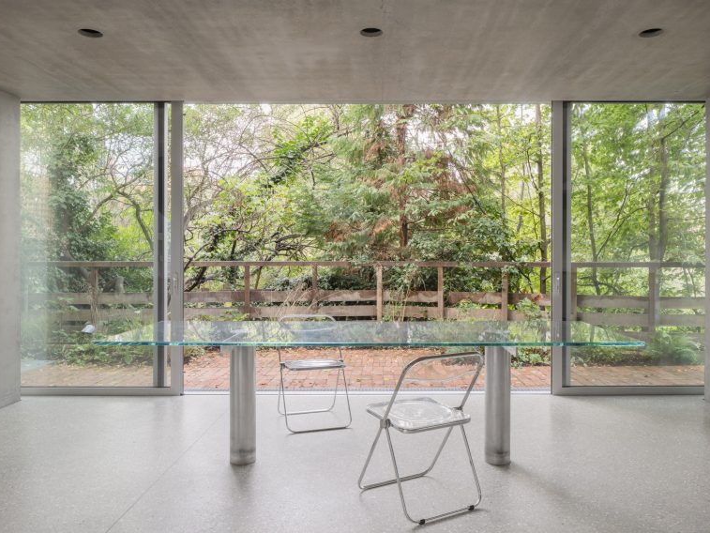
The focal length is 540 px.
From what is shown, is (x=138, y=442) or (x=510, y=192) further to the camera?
(x=510, y=192)

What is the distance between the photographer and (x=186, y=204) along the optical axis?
713 centimetres

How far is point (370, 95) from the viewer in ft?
14.1

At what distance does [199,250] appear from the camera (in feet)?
23.9

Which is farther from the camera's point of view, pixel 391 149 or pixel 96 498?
pixel 391 149

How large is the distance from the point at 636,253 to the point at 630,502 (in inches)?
104

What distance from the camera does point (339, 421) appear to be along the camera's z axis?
3884 mm

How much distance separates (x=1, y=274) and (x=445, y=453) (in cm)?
362

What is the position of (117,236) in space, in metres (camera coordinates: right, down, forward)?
(-2.03, -0.26, 4.64)

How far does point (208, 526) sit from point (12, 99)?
3.86m

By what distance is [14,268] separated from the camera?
14.3 feet

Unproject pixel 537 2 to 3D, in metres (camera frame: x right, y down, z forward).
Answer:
(0.93, -1.34, 2.72)

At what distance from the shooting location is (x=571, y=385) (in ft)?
15.1

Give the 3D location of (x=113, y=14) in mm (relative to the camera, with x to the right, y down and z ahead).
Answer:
(-1279, -1337, 2872)

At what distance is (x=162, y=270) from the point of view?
462 cm

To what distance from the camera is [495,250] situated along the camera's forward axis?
717cm

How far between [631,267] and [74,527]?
4366 mm

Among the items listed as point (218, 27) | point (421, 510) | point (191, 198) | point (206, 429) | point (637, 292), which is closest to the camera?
point (421, 510)

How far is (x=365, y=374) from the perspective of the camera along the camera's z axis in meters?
5.73

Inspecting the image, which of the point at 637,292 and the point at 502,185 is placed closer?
the point at 637,292

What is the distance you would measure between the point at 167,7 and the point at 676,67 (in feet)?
10.7

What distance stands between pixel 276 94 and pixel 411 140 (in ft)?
12.0

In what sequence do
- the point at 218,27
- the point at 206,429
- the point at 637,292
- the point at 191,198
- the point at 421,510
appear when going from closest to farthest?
the point at 421,510, the point at 218,27, the point at 206,429, the point at 637,292, the point at 191,198
